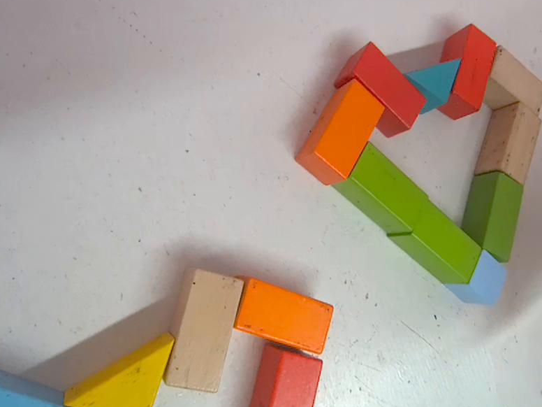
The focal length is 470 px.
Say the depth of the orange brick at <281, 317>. Approximately 28.0 centimetres
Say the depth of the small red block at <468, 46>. Approximately 36.5 centimetres
